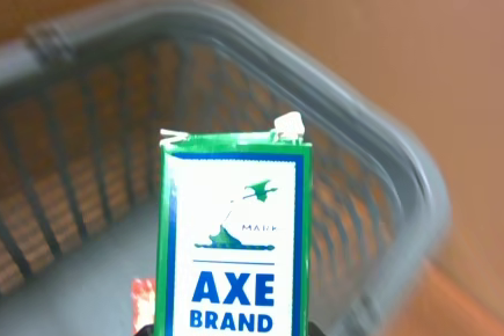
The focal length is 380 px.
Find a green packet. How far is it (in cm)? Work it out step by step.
Pixel: (236, 183)
Edge pixels: (158, 262), (307, 267)
Apparent size = √((307 - 158)² + (267 - 262)²) = 149 px
Actual size ≈ 3.2 cm
Depth = focal length × actual size / apparent size = 380 × 3.2 / 149 = 8.2 cm
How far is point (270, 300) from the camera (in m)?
0.08
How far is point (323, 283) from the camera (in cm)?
37.8
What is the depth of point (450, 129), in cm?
47.4
